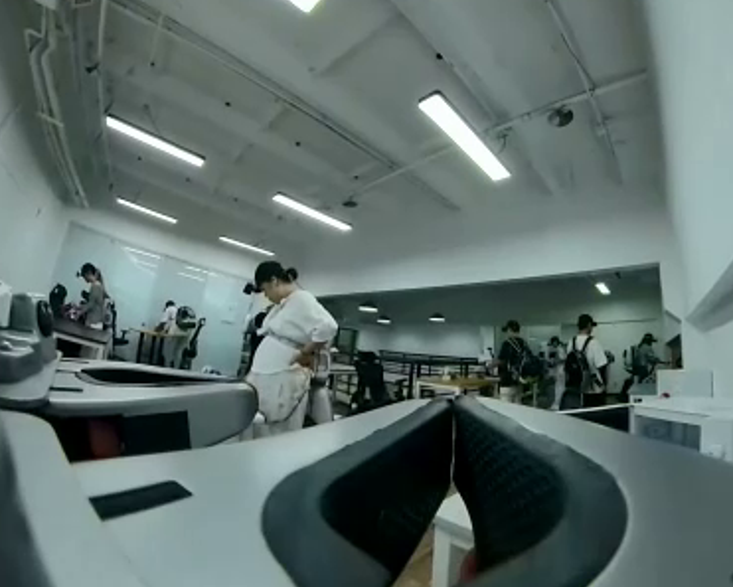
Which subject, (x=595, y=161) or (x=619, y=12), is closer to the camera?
(x=619, y=12)

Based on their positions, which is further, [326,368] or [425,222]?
[425,222]

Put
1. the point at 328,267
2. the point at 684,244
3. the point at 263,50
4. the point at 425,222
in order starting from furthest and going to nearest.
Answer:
1. the point at 328,267
2. the point at 425,222
3. the point at 263,50
4. the point at 684,244

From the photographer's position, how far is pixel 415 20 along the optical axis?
4.826 feet

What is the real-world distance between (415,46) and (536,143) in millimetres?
1457

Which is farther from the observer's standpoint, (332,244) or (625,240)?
(332,244)

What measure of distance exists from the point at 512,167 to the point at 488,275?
4.685 feet

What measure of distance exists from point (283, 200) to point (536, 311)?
4624mm

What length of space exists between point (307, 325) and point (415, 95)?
218.8cm

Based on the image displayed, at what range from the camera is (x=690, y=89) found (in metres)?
0.518

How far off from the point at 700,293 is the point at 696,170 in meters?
0.825

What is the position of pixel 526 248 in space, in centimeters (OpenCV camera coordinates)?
(192.6, -52.8, 325.6)

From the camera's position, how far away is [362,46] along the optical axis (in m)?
1.972

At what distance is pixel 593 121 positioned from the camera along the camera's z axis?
180.5 cm

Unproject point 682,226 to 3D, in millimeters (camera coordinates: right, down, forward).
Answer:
(2167, -406, 1303)

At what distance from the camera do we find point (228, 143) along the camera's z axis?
4131 mm

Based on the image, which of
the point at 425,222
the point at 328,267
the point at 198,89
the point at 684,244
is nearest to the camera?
the point at 684,244

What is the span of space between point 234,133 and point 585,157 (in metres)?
4.457

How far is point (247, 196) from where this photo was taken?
230.46 inches

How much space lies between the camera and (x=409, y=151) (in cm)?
319.2

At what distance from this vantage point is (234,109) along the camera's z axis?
10.953 feet

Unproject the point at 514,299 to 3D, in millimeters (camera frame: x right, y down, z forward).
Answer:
(2805, 175, 5293)

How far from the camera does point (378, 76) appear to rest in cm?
224.2
